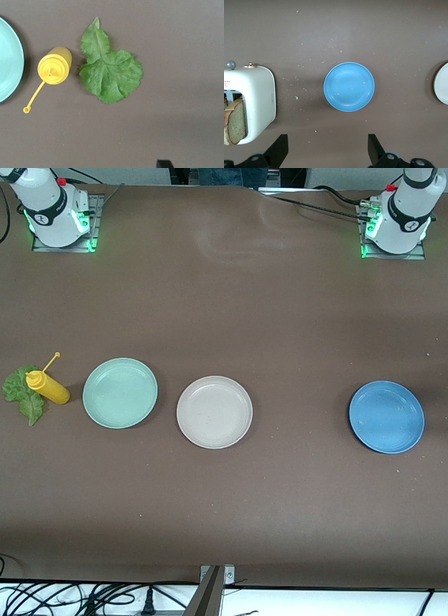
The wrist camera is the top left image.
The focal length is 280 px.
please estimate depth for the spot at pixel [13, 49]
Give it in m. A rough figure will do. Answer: 0.54 m
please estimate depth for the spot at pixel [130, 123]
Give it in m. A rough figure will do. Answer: 0.59 m
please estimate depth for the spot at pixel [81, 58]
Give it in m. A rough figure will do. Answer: 0.56 m
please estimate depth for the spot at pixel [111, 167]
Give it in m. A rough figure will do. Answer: 0.61 m
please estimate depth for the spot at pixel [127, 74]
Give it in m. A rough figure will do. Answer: 0.56 m
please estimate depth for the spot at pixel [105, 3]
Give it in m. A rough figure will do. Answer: 0.53 m
